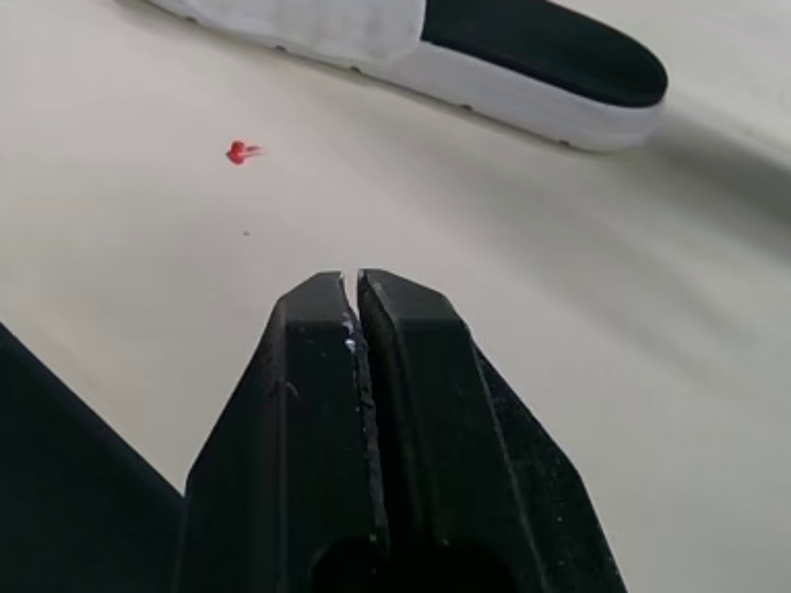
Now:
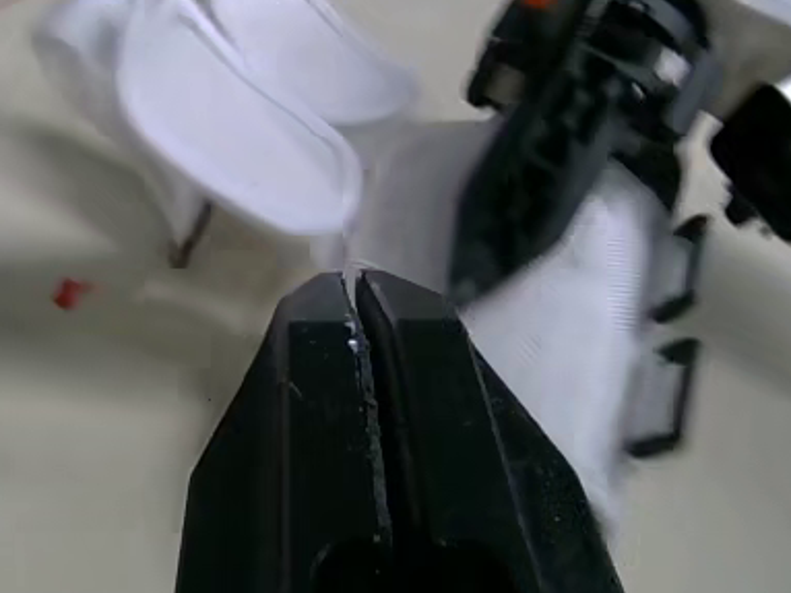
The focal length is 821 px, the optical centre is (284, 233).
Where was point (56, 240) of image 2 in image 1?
[223, 106]
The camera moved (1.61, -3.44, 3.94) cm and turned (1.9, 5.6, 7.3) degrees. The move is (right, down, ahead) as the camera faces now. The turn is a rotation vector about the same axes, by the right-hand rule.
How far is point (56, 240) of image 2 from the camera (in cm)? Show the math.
Same point in image 1: (223, 106)
Lens distortion: small
With the camera's turn undone = (223, 106) rotated by (-1.9, -5.6, -7.3) degrees = (128, 146)
Shift in y = 146 - 240 = -94 px
Pixels from centre = 146 - 233 = -87 px
Depth = (focal length × move down - pixels from centre × move ahead) / shift = (821 × (-3.44) - (-87) × 3.94) / (-94) = (-2824.24 - (-342.78)) / (-94) = -2481.46 / (-94) = 26.4 cm
